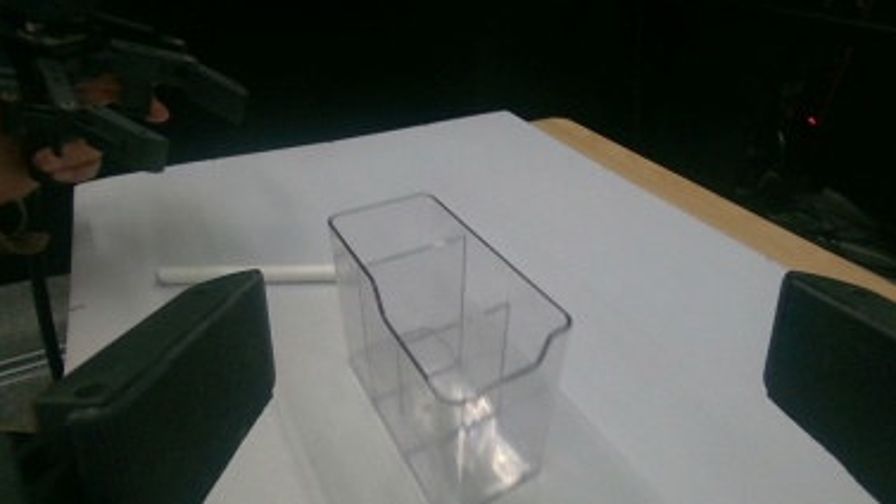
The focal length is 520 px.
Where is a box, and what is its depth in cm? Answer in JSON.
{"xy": [457, 329], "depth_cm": 25.2}
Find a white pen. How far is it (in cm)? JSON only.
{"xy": [300, 272], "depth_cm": 38.2}
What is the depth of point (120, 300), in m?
0.359
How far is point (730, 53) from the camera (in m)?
1.756
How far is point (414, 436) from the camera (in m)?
0.234
